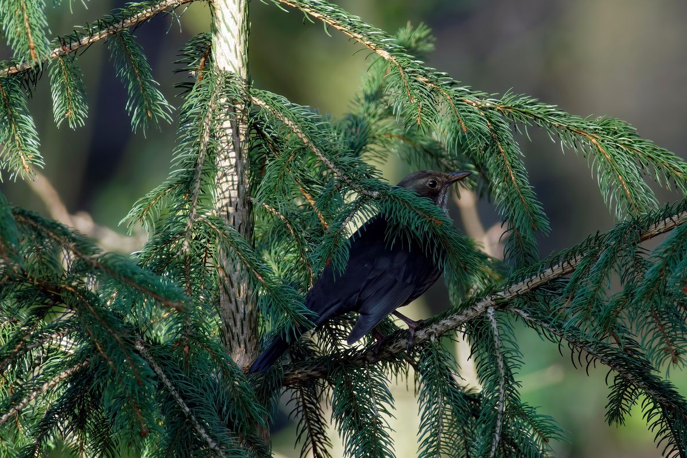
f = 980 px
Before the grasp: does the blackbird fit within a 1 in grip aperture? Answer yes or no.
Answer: No
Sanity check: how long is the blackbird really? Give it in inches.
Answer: 9.3
